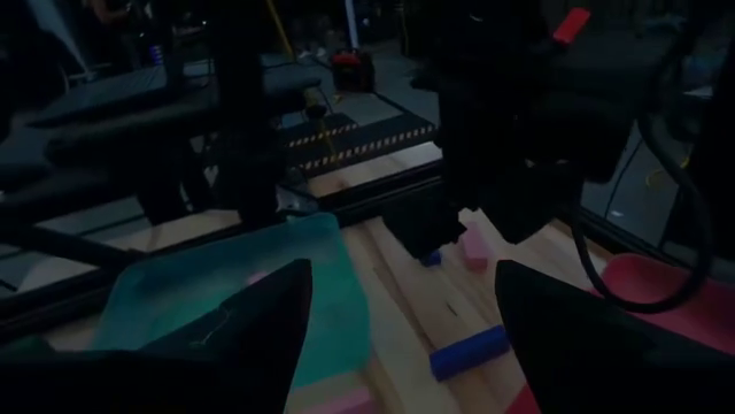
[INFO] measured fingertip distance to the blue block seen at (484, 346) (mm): 260
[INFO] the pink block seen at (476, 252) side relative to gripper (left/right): right
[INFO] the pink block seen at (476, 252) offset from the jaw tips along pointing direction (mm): 305
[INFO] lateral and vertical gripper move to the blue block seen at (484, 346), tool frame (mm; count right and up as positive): (90, -175)
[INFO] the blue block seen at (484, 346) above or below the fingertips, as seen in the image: below
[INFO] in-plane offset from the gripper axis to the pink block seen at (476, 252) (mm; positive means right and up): (115, -150)
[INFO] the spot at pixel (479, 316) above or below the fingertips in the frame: below
